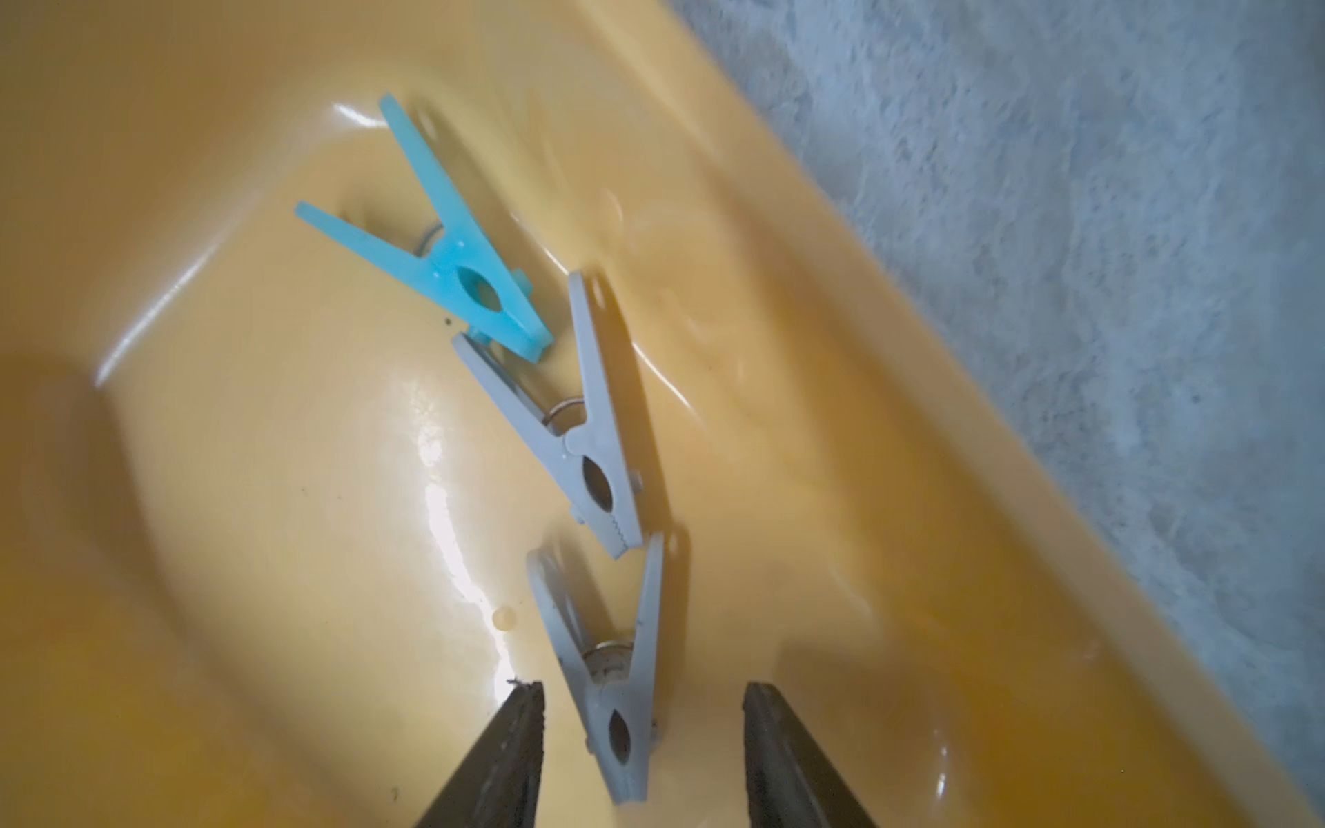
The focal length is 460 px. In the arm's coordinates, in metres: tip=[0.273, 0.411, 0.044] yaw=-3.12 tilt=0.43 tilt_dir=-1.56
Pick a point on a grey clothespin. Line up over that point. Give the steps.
Grey clothespin: pixel (617, 711)
Where the gripper would land: (646, 667)
Gap right in the image ~ -0.006 m
Gap up in the image ~ -0.010 m
Image right, in the arm's axes = (cos(yaw), sin(yaw)) = (cos(-3.12), sin(-3.12)) = (-1.000, -0.022)
Image up, in the arm's axes = (-sin(yaw), cos(yaw)) = (0.022, -1.000)
Move = gap right * image right + gap up * image up = -0.006 * (-1.000, -0.022) + (-0.010) * (0.022, -1.000) = (0.006, 0.010) m
New position = tip + move = (0.273, 0.411) + (0.006, 0.010) = (0.279, 0.421) m
Distance to move = sqrt(0.006**2 + 0.010**2) = 0.012 m
Lined up already (within 0.02 m)? 0.012 < 0.02, so yes
